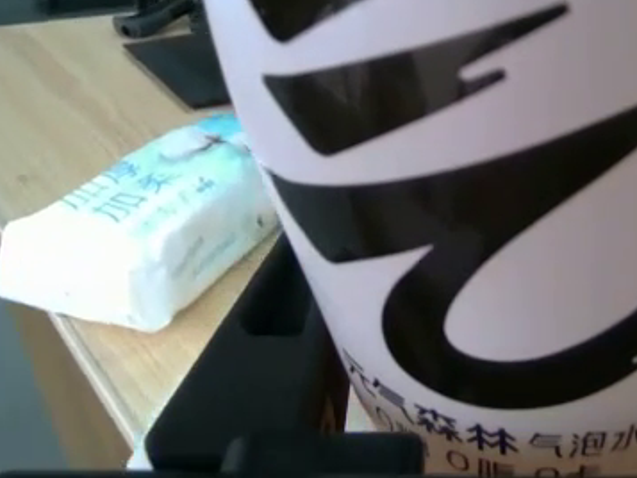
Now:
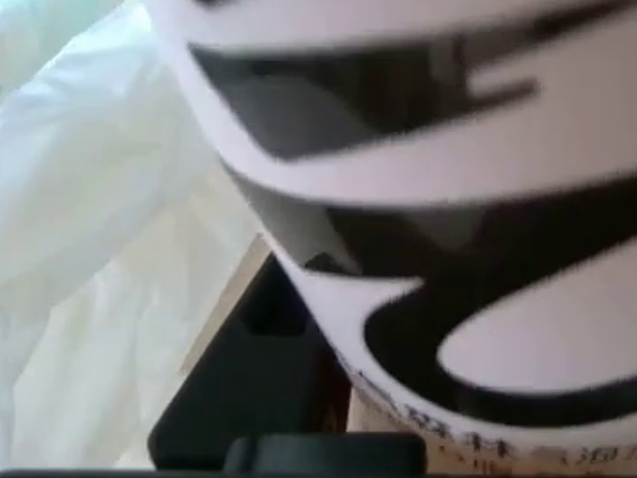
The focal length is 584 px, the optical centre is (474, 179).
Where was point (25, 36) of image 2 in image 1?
[223, 212]
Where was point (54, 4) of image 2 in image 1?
[237, 193]
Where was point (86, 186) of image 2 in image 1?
hidden
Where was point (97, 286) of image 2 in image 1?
hidden
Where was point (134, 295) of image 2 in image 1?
hidden
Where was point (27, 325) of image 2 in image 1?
hidden
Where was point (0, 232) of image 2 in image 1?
hidden
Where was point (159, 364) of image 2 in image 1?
hidden
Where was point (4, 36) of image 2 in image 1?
[215, 212]
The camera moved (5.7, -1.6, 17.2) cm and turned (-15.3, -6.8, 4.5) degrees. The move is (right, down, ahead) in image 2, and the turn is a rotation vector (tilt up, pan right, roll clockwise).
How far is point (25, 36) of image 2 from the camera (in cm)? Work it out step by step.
Same point in image 1: (223, 212)
Lens distortion: small
Corrected for the turn = (223, 212) rotated by (15.3, 6.8, -4.5) degrees = (296, 73)
Disparity in x = 296 - 25 = 271 px
Pixels from centre = 296 - 474 = -178 px
Depth = (focal length · move right - pixels from centre · move ahead) / disparity = (584 · 5.7 - (-178) · 17.2) / 271 = (3328.8 - (-3061.6)) / 271 = 6390.4 / 271 = 23.6 cm
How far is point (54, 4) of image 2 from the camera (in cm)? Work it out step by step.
Same point in image 1: (237, 193)
Lens distortion: small
Corrected for the turn = (237, 193) rotated by (15.3, 6.8, -4.5) degrees = (305, 53)
Disparity in x = 305 - 54 = 251 px
Pixels from centre = 305 - 474 = -169 px
Depth = (focal length · move right - pixels from centre · move ahead) / disparity = (584 · 5.7 - (-169) · 17.2) / 251 = (3328.8 - (-2906.8)) / 251 = 6235.6 / 251 = 24.8 cm
